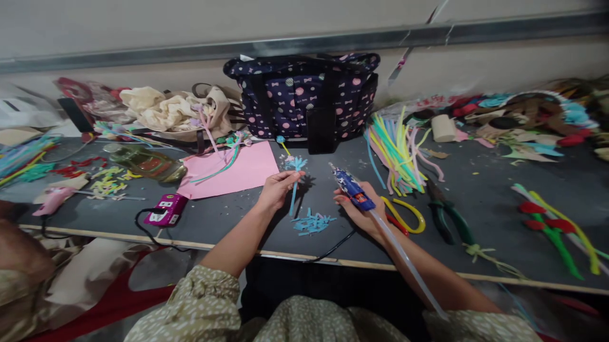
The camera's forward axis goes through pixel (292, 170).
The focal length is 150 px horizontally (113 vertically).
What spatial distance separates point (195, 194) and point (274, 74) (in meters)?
0.441

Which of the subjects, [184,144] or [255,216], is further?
[184,144]

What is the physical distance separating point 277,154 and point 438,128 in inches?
19.94

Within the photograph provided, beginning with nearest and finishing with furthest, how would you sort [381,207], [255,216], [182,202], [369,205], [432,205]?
1. [369,205]
2. [381,207]
3. [255,216]
4. [432,205]
5. [182,202]

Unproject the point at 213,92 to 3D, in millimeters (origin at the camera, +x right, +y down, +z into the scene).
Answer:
(-233, -308, 445)

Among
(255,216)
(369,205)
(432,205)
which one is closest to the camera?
(369,205)

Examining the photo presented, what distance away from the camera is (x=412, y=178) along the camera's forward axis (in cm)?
35.2

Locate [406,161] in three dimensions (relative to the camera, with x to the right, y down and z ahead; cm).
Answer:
(28.7, -3.0, 37.9)

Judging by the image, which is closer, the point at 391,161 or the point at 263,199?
the point at 263,199

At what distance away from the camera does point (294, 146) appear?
49.4 centimetres

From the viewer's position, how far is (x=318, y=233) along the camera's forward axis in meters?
0.334

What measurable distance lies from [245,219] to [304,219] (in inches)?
5.30

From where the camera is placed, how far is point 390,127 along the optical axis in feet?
1.573

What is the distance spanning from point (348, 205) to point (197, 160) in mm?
499

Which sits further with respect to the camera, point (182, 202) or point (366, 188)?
point (182, 202)

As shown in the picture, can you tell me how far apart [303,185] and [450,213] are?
334mm

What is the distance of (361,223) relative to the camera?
263 millimetres

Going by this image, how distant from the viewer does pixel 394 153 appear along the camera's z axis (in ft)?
1.323

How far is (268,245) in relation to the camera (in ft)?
1.096

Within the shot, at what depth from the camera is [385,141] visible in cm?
43.2

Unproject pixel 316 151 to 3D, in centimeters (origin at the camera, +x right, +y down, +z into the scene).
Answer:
(7.3, -7.9, 45.3)

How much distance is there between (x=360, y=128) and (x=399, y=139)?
0.402 ft

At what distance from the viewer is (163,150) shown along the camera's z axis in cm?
55.5
